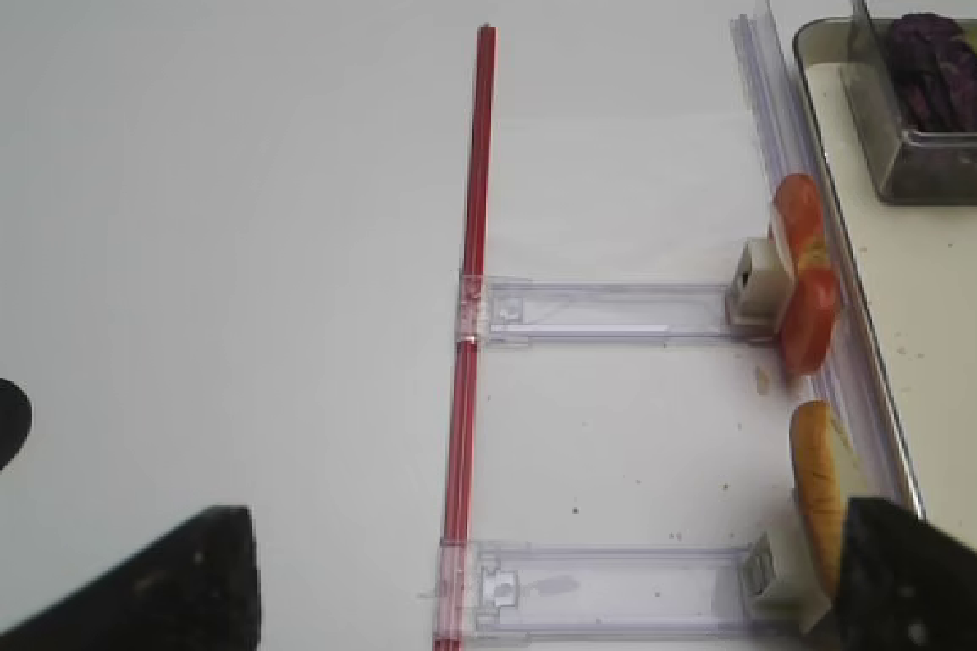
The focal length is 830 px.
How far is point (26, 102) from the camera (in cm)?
49.1
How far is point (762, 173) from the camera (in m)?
0.461
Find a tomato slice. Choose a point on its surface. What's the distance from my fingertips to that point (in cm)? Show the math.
Where the fingertips would meet: pixel (550, 559), depth: about 12.1 cm
Tomato slice: pixel (806, 326), depth: about 34.7 cm
Ahead = object depth - fingertip depth = 34.7 - 12.1 = 22.6 cm
Right of the fingertips: about 10.9 cm
Down from the fingertips: about -4.5 cm
Total distance = sqrt(ahead^2 + right^2 + down^2) = sqrt(22.6^2 + 10.9^2 + (-4.5)^2) = 25.5 cm
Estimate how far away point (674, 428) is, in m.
0.374
